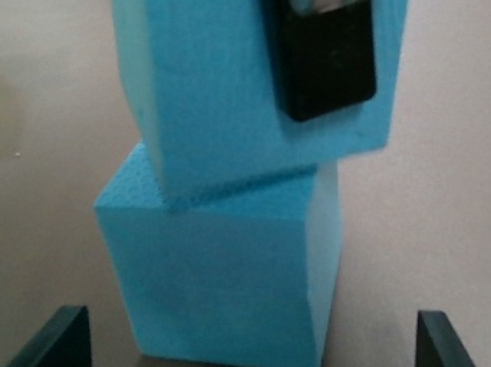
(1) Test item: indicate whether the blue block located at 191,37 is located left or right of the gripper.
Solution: Left
